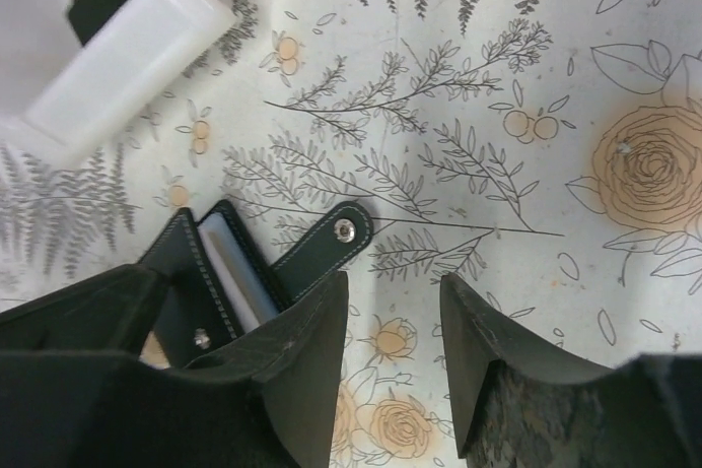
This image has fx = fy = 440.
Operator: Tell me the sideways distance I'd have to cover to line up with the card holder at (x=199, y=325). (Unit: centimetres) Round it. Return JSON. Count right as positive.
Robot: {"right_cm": -9}
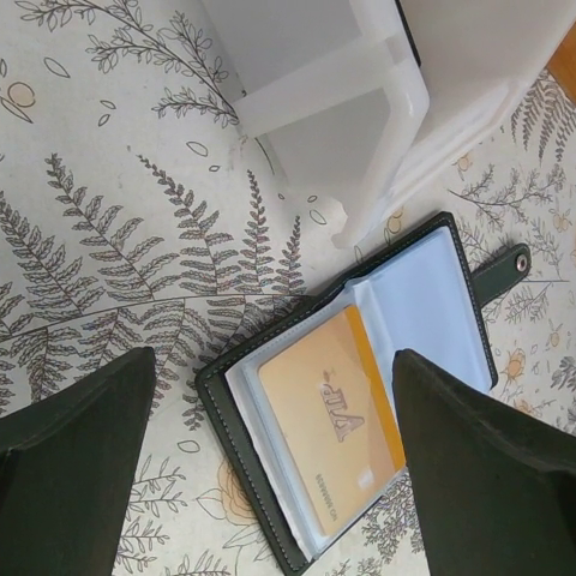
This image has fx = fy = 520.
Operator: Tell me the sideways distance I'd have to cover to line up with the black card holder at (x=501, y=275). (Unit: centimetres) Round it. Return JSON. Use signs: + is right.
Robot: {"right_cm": 13}
